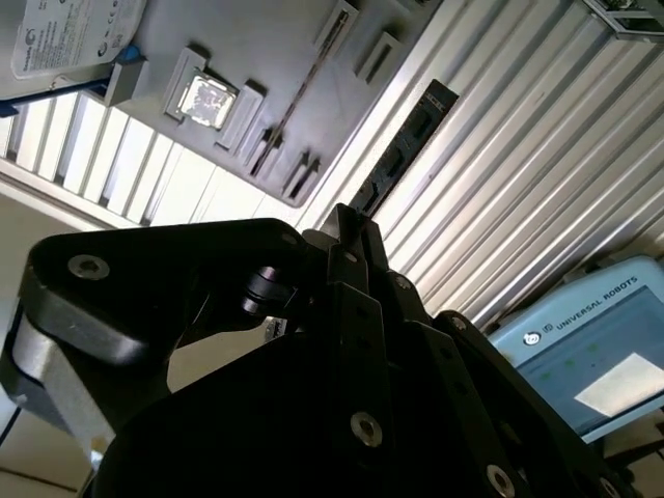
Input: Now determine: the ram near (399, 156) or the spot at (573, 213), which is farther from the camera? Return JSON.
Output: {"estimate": "spot at (573, 213)"}
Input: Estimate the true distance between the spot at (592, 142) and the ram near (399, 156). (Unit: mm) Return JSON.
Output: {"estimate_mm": 274}
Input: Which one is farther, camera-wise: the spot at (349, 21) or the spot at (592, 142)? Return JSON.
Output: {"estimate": "spot at (592, 142)"}
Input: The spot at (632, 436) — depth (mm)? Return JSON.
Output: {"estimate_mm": 1847}
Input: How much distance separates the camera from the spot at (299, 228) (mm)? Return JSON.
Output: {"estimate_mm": 382}
